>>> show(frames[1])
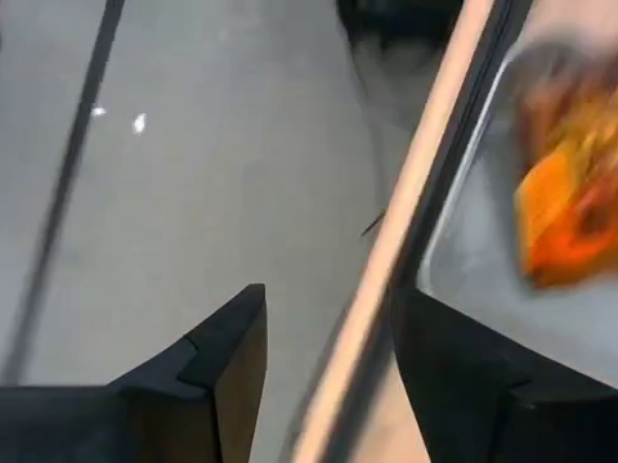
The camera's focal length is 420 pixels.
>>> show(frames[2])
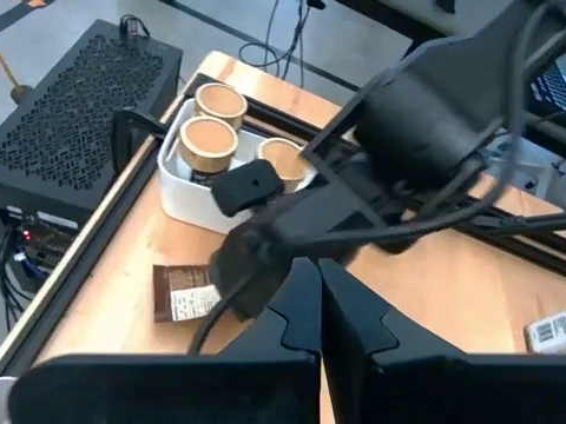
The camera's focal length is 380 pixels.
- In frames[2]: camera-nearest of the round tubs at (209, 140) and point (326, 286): Point (326, 286)
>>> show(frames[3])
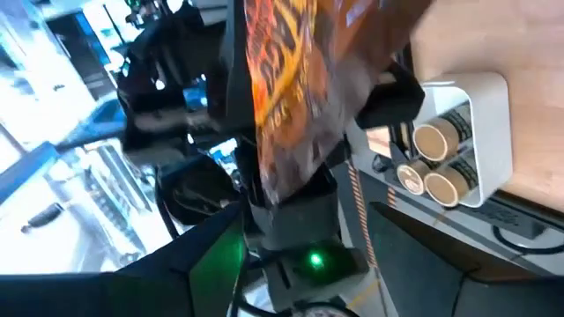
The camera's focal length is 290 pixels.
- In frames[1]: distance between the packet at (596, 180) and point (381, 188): 0.882 m
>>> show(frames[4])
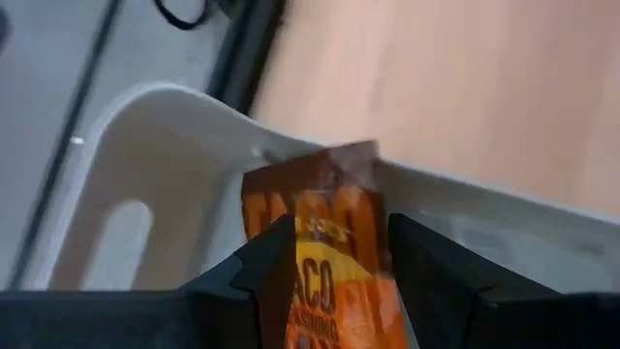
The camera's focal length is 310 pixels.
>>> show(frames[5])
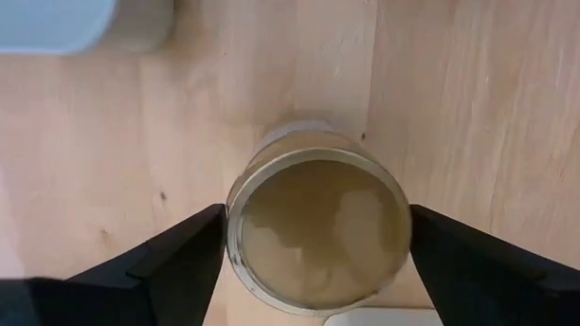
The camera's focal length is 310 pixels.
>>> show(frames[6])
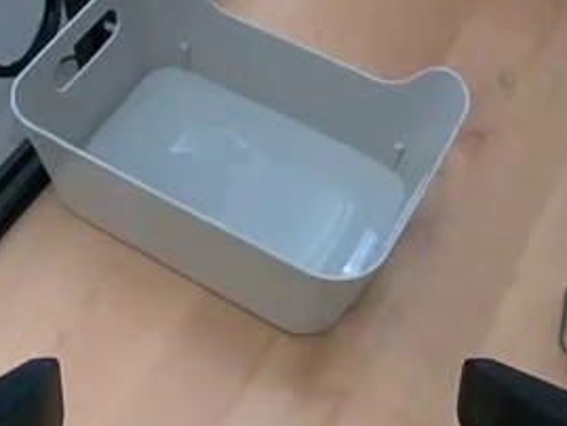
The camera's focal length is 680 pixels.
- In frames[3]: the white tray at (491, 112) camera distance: 0.373 m
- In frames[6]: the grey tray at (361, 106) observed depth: 0.394 m
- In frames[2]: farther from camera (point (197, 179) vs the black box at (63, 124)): The black box at (63, 124)
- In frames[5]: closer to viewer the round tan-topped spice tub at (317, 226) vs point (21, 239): The round tan-topped spice tub at (317, 226)
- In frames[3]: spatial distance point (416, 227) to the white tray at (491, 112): 0.388 m
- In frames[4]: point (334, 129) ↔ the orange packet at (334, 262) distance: 0.073 m
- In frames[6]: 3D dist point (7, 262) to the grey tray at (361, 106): 0.213 m
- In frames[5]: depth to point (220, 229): 0.098 m
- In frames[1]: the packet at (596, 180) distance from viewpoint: 0.214 m
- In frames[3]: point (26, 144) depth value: 3.205 m
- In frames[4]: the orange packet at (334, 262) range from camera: 0.103 m
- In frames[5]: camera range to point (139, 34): 0.138 m
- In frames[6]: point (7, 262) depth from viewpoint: 0.356 m
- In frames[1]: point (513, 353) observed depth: 0.070 m
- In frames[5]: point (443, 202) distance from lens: 0.212 m
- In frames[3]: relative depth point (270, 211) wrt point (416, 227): 0.081 m
